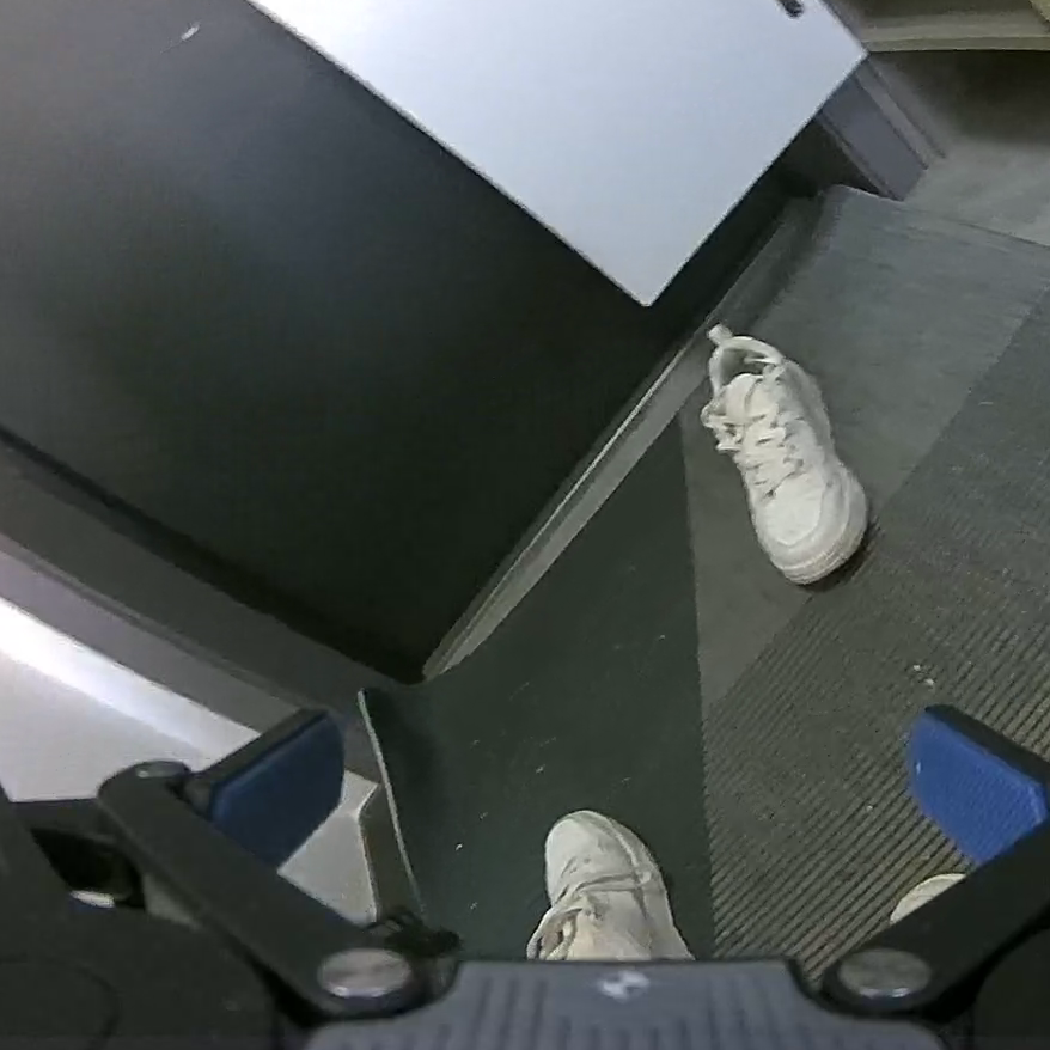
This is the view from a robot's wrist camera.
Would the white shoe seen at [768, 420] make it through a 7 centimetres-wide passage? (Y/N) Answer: N.
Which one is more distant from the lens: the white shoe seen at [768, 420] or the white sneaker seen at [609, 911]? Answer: The white shoe.
